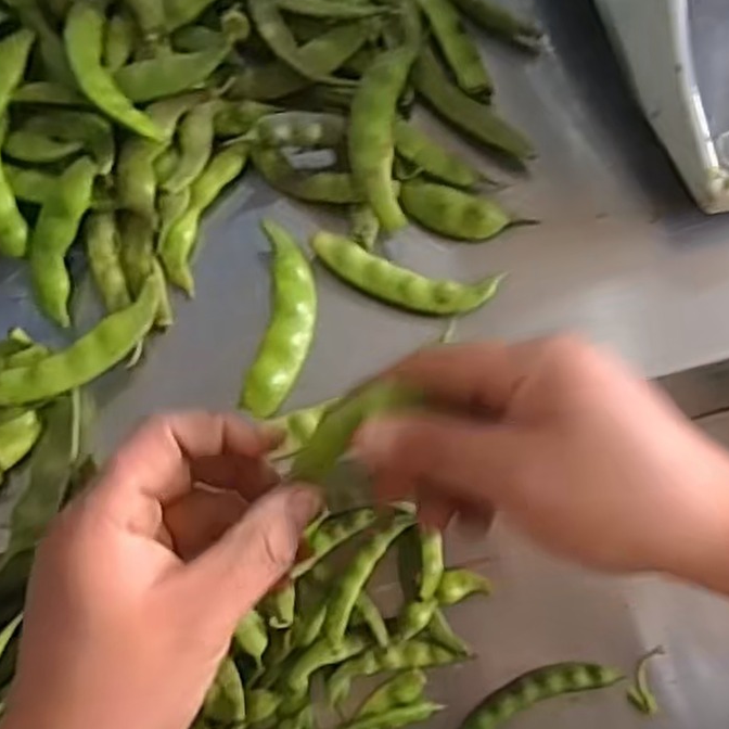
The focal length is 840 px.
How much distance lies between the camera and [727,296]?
40.9cm

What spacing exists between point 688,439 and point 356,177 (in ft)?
0.68

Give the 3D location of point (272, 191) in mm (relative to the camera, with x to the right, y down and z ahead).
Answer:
(-45, -85, 419)

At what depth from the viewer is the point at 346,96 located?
41.7 centimetres

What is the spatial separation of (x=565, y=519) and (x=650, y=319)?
199 mm

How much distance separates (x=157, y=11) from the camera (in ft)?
1.34

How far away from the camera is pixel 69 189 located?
39.0 centimetres

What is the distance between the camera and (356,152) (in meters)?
0.40

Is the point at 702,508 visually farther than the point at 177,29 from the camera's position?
No

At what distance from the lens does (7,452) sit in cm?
37.5

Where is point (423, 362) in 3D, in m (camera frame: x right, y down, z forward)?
(0.020, 0.000, 0.286)

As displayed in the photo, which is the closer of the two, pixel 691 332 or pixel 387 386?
pixel 387 386

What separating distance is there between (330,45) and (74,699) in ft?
1.07

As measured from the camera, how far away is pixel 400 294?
391 mm

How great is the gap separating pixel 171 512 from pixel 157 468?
0.04 metres

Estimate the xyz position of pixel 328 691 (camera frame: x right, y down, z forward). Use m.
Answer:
(-0.020, 0.185, 0.472)

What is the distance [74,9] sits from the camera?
0.42 meters

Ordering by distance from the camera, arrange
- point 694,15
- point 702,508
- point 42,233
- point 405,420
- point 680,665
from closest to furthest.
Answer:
1. point 702,508
2. point 405,420
3. point 694,15
4. point 42,233
5. point 680,665

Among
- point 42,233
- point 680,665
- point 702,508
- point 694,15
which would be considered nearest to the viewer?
point 702,508

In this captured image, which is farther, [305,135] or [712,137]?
[305,135]

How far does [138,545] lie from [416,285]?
0.18 meters

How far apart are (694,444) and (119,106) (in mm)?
296

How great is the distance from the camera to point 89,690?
25.5cm
